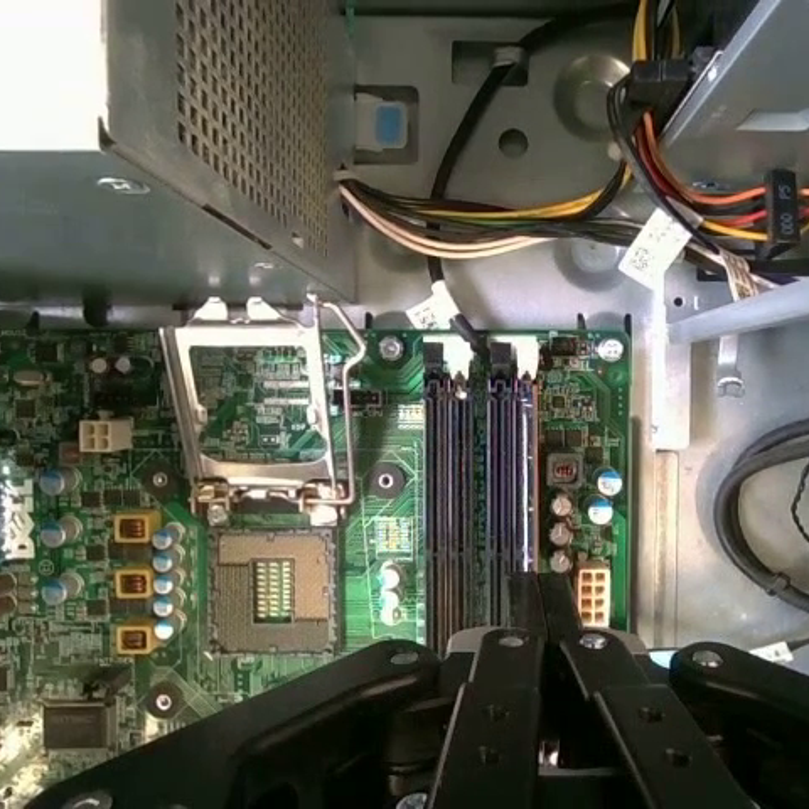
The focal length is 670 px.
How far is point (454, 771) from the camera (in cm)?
7.7
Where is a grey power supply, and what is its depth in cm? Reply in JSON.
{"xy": [139, 152], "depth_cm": 8.2}
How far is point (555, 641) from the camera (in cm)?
12.5
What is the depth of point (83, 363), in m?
0.217
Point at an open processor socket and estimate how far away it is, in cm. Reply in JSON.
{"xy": [273, 590], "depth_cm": 22.1}
